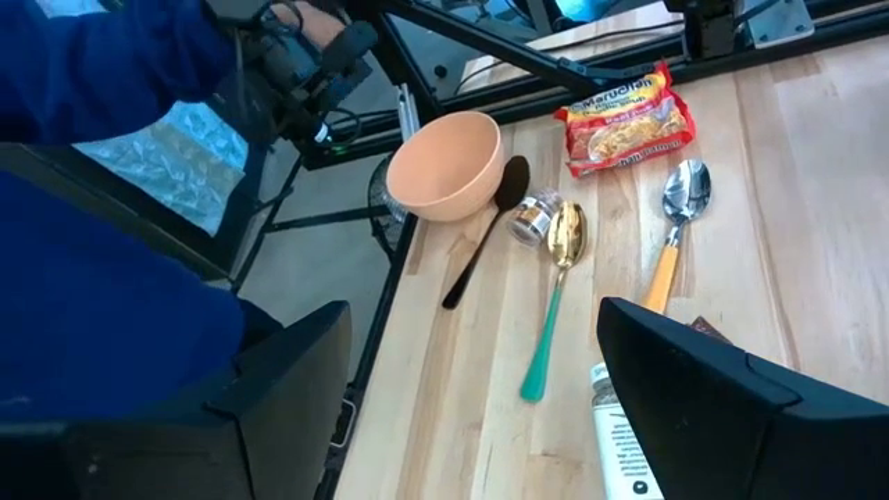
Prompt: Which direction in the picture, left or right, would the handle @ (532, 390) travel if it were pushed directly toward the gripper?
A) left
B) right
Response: A

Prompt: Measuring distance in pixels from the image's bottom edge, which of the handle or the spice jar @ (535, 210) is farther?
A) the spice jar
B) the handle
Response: A

